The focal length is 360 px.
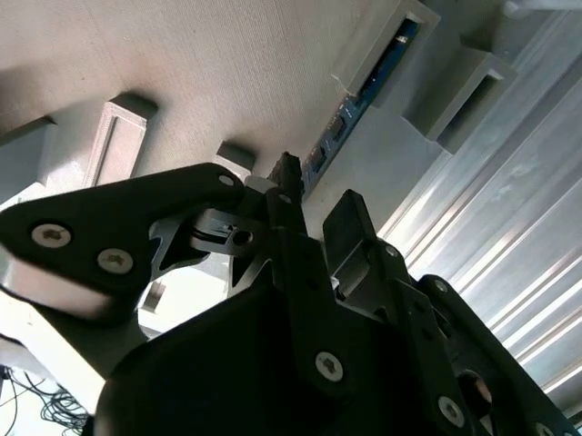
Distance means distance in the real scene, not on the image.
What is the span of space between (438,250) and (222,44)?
0.151 m

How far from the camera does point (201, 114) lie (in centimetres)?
15.6

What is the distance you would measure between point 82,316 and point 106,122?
0.346ft

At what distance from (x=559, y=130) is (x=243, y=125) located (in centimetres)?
14.5

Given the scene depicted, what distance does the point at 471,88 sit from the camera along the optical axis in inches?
5.09

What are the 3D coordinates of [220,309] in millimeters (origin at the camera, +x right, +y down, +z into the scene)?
(-15, 20, 76)

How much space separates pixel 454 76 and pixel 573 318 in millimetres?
188

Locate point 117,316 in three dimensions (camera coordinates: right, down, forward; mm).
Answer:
(-33, 19, 68)

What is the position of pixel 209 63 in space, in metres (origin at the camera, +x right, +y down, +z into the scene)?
(-0.033, -0.062, 0.146)

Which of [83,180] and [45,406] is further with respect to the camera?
[45,406]

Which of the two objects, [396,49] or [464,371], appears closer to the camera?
[464,371]

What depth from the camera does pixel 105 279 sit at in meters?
0.066

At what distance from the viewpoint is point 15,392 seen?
4.777 ft

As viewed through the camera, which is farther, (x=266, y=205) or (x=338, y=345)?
(x=266, y=205)

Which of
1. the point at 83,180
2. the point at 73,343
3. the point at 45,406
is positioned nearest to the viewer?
the point at 73,343

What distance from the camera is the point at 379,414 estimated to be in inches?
2.66

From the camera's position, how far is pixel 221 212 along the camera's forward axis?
0.346 feet

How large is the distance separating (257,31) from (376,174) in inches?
3.20

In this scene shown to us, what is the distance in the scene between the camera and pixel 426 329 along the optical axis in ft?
0.292

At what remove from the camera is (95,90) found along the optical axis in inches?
5.97

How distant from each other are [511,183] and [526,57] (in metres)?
0.059

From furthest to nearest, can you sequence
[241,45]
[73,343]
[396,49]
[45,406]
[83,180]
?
1. [45,406]
2. [83,180]
3. [241,45]
4. [396,49]
5. [73,343]

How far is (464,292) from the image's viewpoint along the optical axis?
215 millimetres
